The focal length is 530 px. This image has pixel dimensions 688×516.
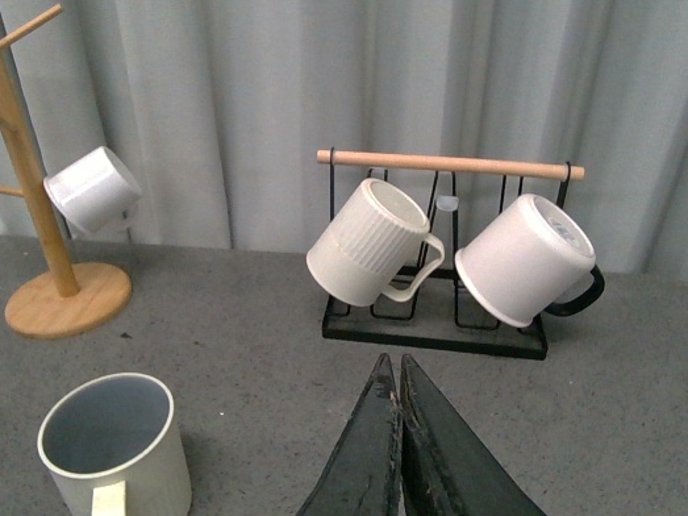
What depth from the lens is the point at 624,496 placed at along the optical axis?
1.275ft

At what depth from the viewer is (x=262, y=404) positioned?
46.1 centimetres

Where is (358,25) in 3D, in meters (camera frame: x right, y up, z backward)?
(0.015, 0.243, -0.542)

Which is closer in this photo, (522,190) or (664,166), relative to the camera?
(522,190)

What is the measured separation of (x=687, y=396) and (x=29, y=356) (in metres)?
0.623

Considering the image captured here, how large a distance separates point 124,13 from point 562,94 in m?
0.460

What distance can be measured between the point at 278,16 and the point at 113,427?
16.11 inches

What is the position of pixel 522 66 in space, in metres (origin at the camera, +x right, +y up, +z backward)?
(0.193, 0.207, -0.563)

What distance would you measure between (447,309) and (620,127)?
0.285m

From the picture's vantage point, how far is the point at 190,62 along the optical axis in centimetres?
55.0

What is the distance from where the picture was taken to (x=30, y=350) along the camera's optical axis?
520 mm

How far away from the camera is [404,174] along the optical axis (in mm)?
535

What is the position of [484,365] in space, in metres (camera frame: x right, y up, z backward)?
(0.135, -0.103, -0.505)

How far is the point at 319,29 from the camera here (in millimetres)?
529

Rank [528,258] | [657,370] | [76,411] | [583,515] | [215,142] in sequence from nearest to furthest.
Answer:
[76,411] → [583,515] → [528,258] → [657,370] → [215,142]

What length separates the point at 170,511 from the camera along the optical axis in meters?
0.346

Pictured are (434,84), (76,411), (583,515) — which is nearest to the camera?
(76,411)

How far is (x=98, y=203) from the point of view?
514 millimetres

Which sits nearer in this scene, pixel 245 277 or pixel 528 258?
pixel 528 258

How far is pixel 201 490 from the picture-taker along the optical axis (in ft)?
1.279

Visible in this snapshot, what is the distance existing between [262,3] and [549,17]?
0.289 m

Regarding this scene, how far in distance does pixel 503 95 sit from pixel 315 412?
404 mm

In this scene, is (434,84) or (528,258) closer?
(528,258)
